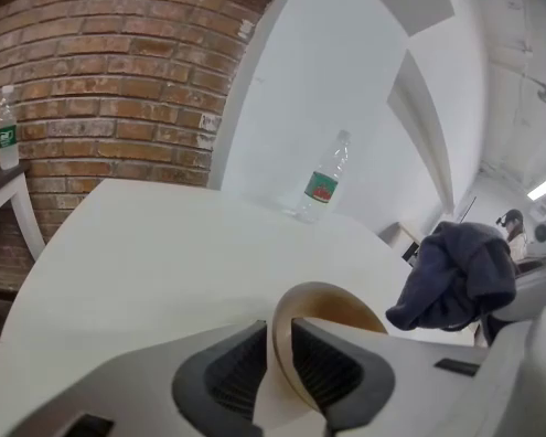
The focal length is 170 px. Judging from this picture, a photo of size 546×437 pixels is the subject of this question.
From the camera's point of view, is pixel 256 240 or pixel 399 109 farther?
pixel 399 109

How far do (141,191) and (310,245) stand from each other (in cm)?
33.9

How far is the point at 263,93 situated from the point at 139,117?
1.102 ft

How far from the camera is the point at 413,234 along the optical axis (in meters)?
1.24

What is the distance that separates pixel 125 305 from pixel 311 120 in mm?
475

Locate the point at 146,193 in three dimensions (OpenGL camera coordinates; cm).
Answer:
(-23.2, 5.2, -26.1)

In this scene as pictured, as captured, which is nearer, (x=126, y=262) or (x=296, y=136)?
(x=126, y=262)

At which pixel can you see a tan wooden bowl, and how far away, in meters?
(331, 309), 0.132 meters

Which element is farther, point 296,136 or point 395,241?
point 395,241

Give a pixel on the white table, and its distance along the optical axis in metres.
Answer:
(128, 260), 0.138 metres

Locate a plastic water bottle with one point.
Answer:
(324,181)

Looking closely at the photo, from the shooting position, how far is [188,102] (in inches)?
15.26

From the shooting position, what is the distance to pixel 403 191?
117.0 cm

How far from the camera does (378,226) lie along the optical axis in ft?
4.19

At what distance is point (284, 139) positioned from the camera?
0.38 metres

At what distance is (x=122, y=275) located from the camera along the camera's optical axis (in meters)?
0.12

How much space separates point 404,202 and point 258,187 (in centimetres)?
149.3

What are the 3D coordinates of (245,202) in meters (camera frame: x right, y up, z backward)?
(-0.063, 0.037, -0.379)

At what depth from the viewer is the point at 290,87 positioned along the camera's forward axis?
32.1 cm

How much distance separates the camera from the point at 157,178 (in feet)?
1.48
